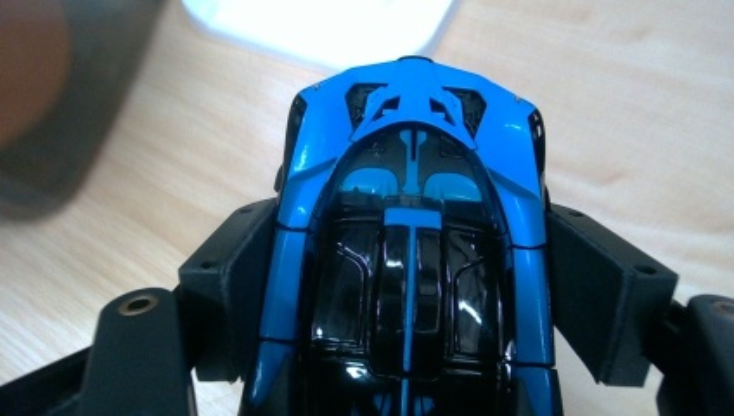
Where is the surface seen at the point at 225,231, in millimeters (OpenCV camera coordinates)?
(-29, 5, 77)

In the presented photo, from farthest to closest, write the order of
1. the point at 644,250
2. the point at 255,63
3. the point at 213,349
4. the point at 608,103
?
1. the point at 255,63
2. the point at 608,103
3. the point at 644,250
4. the point at 213,349

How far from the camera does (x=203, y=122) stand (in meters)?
0.201

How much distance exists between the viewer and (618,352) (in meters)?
0.068

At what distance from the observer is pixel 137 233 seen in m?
0.178

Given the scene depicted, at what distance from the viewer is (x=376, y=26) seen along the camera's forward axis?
8.76 inches

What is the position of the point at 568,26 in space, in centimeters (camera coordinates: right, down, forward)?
(11.7, -10.5, 21.6)

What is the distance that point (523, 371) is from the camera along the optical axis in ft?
0.234

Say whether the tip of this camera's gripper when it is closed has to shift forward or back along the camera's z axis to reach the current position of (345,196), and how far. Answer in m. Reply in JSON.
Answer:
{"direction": "back", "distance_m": 0.026}

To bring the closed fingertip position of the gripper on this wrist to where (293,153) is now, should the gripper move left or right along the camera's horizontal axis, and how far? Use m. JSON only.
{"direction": "left", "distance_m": 0.026}

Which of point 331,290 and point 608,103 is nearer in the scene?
point 331,290

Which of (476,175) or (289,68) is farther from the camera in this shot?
(289,68)

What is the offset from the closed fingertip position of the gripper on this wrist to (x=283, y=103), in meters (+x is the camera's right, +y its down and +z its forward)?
(-0.054, -0.063, 0.092)

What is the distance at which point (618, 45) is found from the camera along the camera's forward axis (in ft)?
0.686

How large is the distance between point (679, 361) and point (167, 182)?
20.1 centimetres

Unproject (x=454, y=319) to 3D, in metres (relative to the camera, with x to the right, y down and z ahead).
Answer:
(0.018, 0.023, 0.076)

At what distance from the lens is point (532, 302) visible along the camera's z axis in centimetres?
7.6

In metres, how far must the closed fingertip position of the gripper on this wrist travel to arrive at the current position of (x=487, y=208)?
0.034

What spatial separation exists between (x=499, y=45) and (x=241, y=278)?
20.3 centimetres

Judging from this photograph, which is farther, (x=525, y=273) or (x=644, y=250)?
(x=644, y=250)

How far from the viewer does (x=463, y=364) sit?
0.073 m

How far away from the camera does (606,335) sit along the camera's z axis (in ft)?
0.226

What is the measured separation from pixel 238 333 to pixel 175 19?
23.6 centimetres

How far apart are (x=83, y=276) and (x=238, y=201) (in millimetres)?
76

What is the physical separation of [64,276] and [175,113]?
0.096 metres

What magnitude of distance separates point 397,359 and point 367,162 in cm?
4.3

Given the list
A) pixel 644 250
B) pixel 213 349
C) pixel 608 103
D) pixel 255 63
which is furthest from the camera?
pixel 255 63
